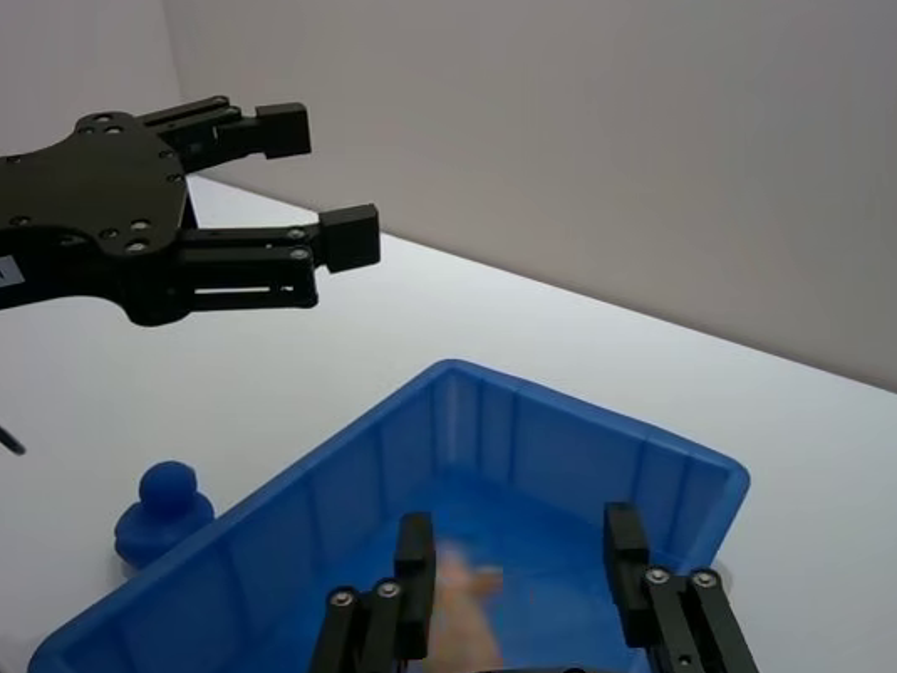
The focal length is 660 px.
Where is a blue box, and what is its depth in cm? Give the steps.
Pixel: (185, 668)
Opposite edges: (45, 639), (740, 465)
Apparent span = √((740 - 45)² + (639 - 465)²) = 716 px
Real span ≈ 28.1 cm
Depth = focal length · real span / apparent span = 660 · 28.1 / 716 = 25.9 cm
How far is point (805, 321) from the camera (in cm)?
52.0
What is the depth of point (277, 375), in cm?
48.6
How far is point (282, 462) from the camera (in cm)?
41.1
